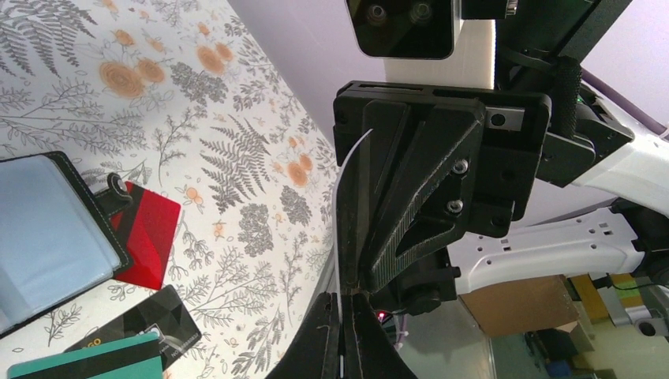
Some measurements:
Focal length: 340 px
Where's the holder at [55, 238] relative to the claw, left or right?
left

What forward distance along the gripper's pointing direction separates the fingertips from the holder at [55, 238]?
roughly 12 cm

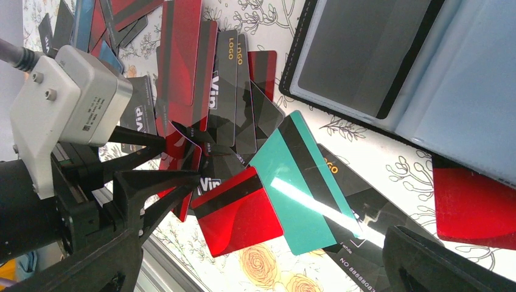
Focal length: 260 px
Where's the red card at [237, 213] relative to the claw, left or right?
left

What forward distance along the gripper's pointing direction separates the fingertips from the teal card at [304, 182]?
roughly 7 cm

